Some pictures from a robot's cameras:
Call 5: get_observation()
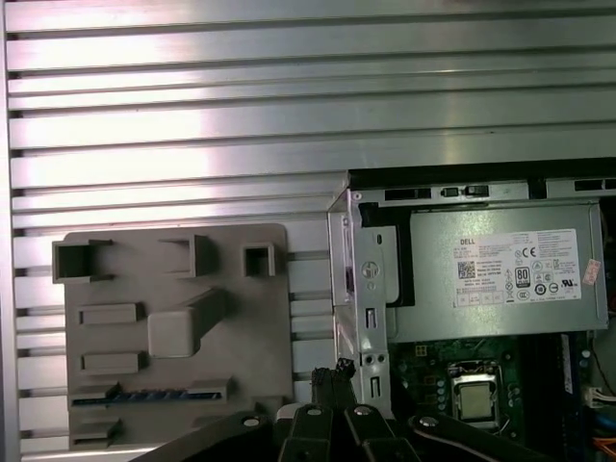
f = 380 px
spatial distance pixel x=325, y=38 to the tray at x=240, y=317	29 cm
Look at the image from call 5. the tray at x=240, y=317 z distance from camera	37 cm
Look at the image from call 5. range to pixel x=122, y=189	38 cm
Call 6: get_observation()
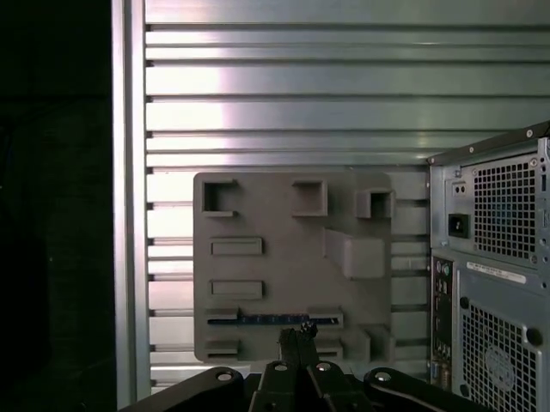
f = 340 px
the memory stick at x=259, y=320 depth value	36 cm
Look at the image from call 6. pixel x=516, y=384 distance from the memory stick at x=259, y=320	23 cm
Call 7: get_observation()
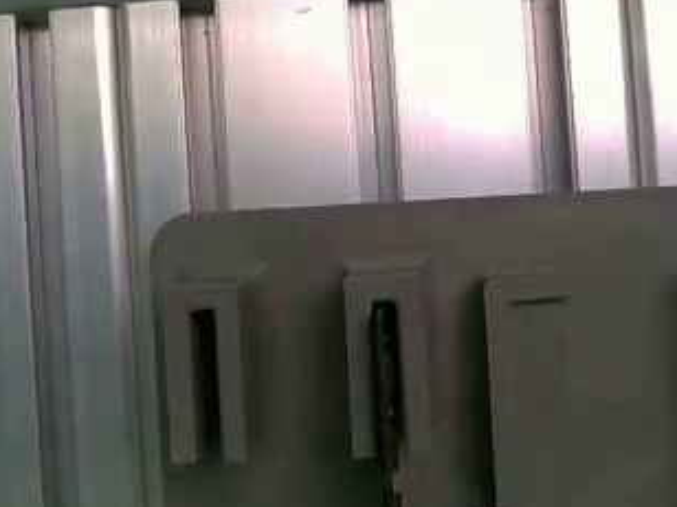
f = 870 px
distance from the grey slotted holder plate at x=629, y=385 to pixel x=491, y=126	6 cm
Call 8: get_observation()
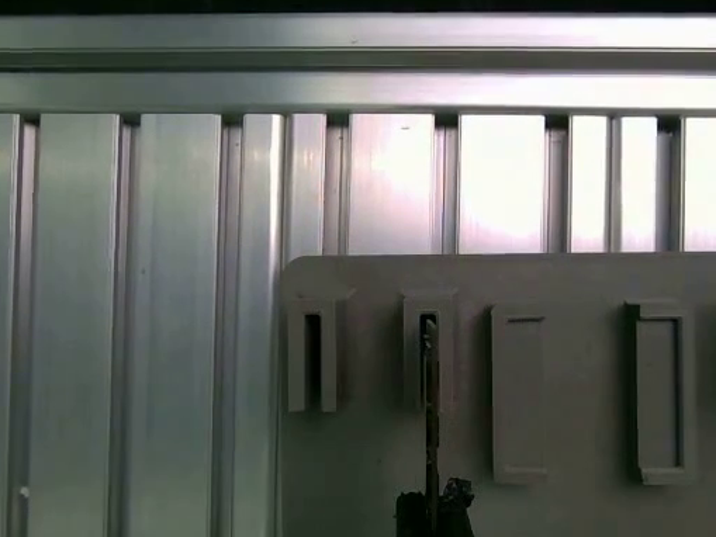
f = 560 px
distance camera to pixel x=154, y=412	21 cm
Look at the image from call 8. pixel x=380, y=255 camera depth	20 cm
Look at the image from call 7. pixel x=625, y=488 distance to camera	19 cm
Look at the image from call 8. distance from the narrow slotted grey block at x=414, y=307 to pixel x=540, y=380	5 cm
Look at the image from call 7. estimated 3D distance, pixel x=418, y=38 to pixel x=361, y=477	10 cm
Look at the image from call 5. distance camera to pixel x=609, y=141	39 cm
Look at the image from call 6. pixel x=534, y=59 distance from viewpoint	39 cm
